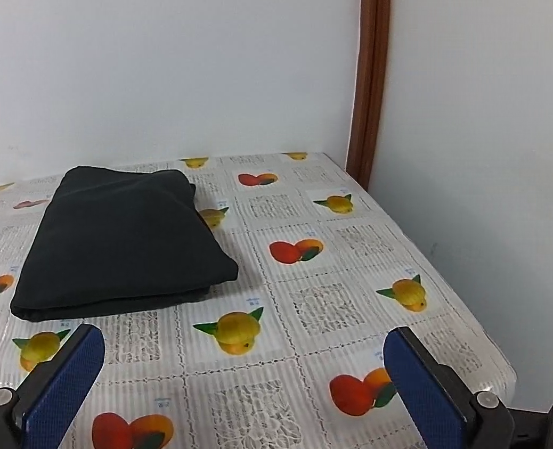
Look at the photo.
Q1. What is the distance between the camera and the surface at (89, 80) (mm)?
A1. roughly 581 mm

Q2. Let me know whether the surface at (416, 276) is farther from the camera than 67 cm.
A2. no

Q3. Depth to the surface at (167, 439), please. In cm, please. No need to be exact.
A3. roughly 25 cm

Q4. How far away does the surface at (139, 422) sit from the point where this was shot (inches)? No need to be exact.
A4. roughly 10 in

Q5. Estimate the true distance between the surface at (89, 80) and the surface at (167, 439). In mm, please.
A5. roughly 682 mm

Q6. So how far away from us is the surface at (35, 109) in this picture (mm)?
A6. roughly 565 mm

